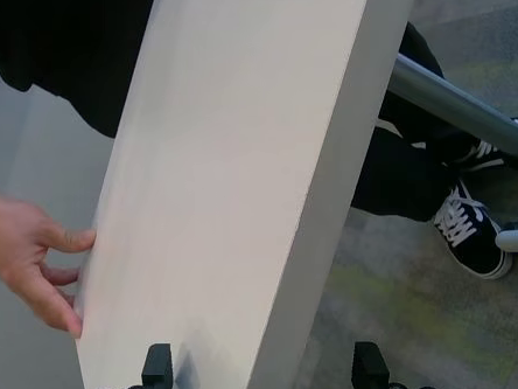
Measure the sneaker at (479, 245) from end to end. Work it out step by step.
True span: about 17.9 cm
Opposite edges: (446, 198), (500, 276)
Span in the image = sqrt((500 - 446)^2 + (276 - 198)^2) = 95 px
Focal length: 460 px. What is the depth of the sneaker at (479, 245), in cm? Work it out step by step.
Distance = focal length * true span / span in the image = 460 * 17.9 / 95 = 86.7 cm
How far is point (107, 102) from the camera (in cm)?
55.6
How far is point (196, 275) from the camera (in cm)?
18.6
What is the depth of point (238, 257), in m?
0.154
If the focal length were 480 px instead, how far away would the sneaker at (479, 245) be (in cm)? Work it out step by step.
Distance = focal length * true span / span in the image = 480 * 17.9 / 95 = 90.4 cm
